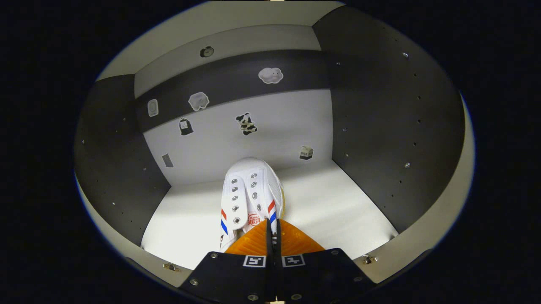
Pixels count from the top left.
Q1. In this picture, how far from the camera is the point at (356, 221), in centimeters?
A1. ~19.5 centimeters

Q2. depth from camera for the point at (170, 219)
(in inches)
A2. ~9.8 inches

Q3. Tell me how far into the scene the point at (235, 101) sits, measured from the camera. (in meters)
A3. ~0.301 meters

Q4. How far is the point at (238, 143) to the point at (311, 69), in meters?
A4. ~0.300 meters

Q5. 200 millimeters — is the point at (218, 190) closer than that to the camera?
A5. no

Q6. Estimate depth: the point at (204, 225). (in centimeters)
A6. ~24.8 centimeters

